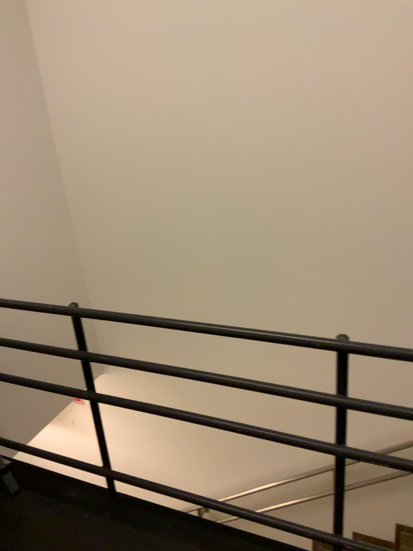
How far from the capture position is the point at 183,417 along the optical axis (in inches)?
58.9

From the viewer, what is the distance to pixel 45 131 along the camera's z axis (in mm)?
2803

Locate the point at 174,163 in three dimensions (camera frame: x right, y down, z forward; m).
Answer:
(-0.18, -0.61, 2.62)

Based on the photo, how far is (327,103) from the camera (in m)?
2.16

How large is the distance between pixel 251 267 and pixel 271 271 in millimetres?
118

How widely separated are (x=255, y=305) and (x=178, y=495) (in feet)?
3.84

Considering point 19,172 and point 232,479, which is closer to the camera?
point 19,172

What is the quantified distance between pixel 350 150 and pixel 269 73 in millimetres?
550

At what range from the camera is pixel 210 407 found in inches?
124

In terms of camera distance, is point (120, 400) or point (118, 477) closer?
point (120, 400)

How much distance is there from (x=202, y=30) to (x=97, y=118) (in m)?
0.82

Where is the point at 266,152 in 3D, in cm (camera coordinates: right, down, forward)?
(32, -61, 238)

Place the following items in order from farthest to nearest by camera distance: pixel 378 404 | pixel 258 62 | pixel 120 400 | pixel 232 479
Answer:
pixel 232 479, pixel 258 62, pixel 120 400, pixel 378 404

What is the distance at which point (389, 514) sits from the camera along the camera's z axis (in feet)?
9.42

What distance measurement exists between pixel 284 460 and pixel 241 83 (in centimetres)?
242

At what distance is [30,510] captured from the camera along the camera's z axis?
1.88 metres

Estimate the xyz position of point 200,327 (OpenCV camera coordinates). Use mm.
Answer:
(-17, 174, 1370)

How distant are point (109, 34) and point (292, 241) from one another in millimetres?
1508

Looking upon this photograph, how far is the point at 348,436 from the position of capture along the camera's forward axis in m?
2.76

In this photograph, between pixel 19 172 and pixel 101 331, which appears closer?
pixel 19 172

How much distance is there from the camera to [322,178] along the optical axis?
2.31m

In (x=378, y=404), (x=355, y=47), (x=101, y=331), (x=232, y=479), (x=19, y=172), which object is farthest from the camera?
(x=232, y=479)

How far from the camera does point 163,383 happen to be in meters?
3.29
